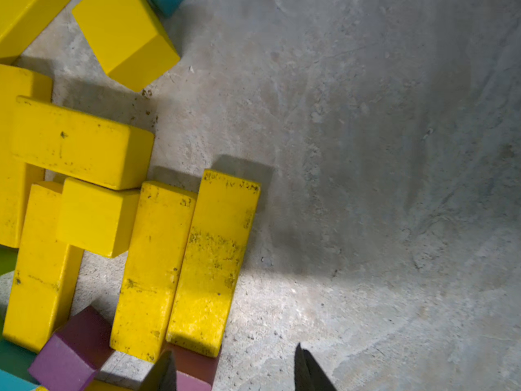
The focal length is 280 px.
After a top-bottom mirror of this image, would the yellow bar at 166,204 sit in the right or left half? -> Left.
Dragging the yellow block at 120,25 to the left in the image: away from the centre or toward the centre? -> Away from the centre.
